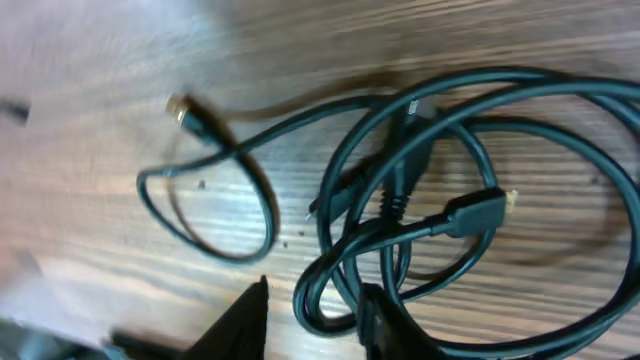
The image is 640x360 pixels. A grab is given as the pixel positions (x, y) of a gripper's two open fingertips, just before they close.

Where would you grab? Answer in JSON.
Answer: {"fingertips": [[459, 241], [460, 130]]}

